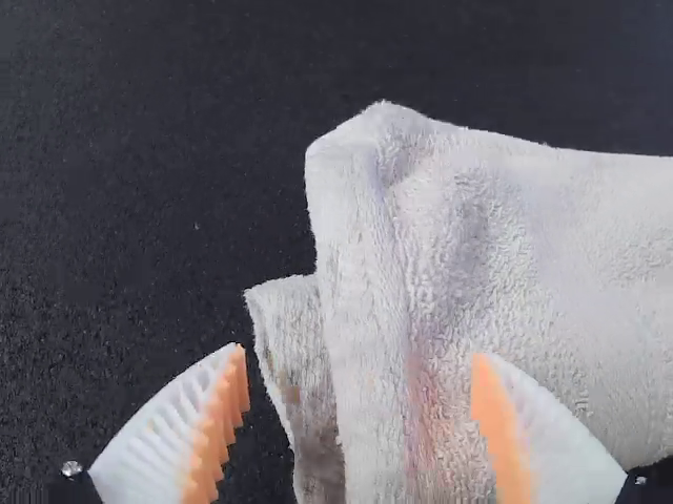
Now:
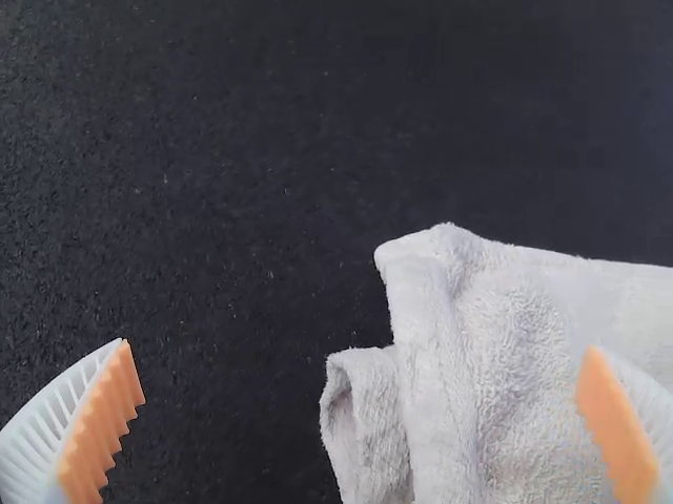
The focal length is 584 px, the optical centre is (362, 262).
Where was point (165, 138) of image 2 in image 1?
[91, 102]
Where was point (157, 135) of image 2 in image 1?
[83, 102]
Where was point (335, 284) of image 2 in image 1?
[273, 212]
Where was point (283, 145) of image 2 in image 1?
[209, 84]
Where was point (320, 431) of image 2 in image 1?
[268, 376]
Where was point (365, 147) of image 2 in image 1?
[297, 70]
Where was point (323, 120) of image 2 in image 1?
[250, 52]
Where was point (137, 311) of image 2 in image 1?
[70, 275]
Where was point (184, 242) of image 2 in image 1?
[112, 197]
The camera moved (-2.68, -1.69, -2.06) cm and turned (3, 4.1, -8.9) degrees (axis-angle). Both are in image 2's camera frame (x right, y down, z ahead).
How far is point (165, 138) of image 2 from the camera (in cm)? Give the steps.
Same point in image 1: (91, 102)
Lens distortion: too large to triangulate
Depth ≈ 18.6 cm
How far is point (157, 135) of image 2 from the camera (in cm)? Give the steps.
Same point in image 1: (83, 102)
Lens distortion: too large to triangulate
Depth ≈ 18.6 cm
